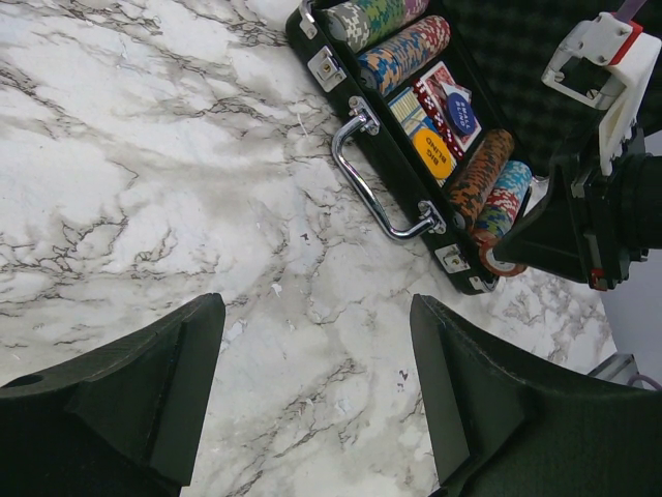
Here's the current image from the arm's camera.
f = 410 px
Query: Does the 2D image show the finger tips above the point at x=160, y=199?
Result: No.
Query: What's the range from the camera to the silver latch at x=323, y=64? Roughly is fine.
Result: 31cm or so.
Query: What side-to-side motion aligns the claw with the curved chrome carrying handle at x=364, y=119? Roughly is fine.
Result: Something like 3cm to the right.
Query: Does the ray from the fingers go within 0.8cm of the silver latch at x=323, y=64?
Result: no
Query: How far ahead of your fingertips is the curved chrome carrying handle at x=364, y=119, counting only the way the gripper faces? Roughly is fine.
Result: Roughly 21cm ahead of the tips.
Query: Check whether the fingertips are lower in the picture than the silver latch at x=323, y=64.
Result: Yes.
